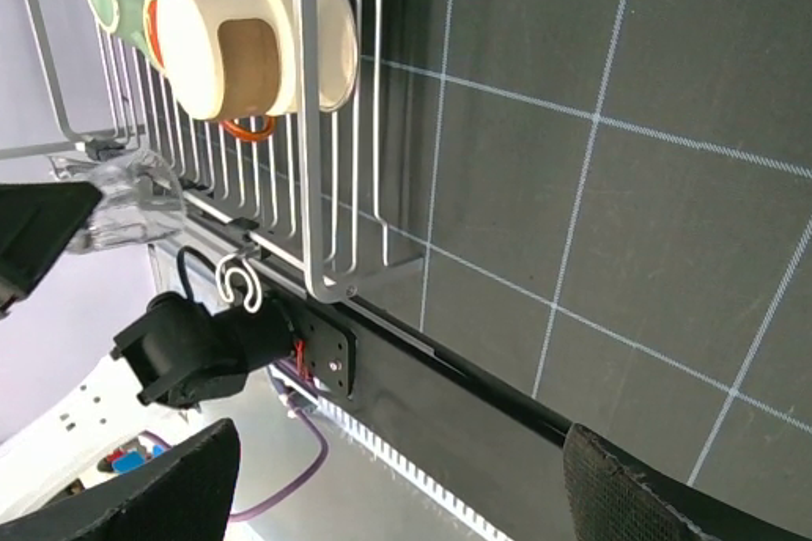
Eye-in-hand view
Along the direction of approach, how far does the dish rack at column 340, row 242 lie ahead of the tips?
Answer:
30.5 centimeters
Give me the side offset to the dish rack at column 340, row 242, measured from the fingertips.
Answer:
left: 5.5 centimeters
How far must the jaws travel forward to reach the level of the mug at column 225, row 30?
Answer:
22.0 centimeters
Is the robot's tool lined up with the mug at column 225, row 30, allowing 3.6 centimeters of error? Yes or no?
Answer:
no
